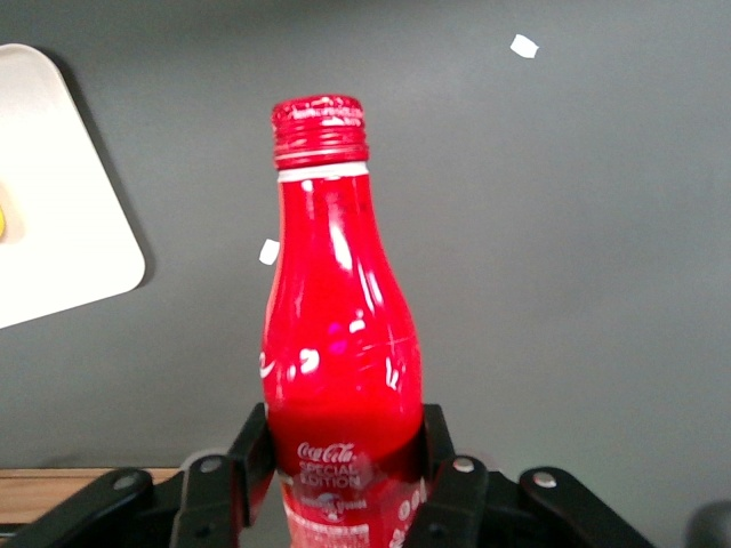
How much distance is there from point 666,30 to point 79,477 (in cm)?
90.7

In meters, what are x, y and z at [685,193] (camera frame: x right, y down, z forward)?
(0.415, -0.107, 0.574)

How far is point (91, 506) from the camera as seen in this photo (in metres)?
0.09

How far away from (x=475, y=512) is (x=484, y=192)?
1.610 feet

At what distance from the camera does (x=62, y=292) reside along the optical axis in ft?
1.66

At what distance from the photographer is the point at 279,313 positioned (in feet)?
0.43

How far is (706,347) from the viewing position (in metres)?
0.65

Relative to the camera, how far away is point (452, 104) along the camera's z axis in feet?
1.65

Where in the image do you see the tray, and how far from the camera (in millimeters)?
[57, 227], 486 millimeters

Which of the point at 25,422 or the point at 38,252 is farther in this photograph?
the point at 25,422

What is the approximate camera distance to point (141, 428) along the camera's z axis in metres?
0.57

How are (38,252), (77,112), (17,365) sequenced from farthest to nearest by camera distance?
1. (17,365)
2. (38,252)
3. (77,112)

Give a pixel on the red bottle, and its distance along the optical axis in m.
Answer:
(338, 354), 0.124 m

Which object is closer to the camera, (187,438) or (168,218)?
(168,218)

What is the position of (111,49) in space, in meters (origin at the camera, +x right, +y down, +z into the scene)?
(-0.265, -0.230, 0.445)

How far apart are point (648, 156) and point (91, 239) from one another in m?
0.68

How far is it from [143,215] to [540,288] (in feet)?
1.64

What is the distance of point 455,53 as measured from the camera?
48.9 cm

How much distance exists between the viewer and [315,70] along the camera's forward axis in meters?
0.47
